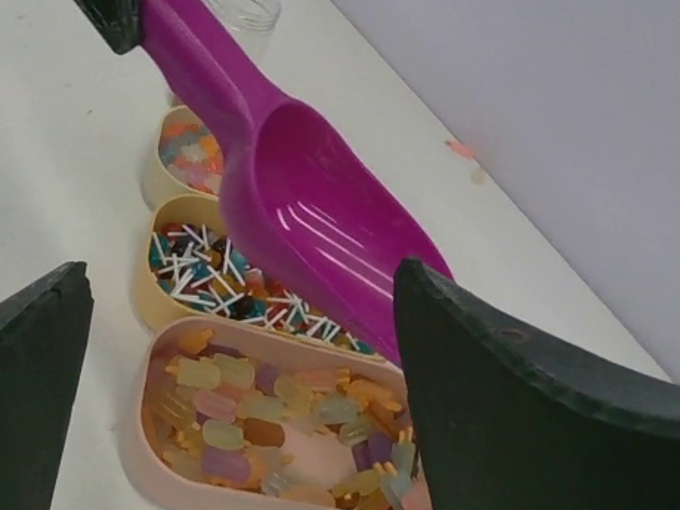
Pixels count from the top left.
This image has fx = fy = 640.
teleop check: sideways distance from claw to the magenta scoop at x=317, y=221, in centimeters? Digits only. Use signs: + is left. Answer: -2.7
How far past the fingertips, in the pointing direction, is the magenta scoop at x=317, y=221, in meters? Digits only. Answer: 0.061
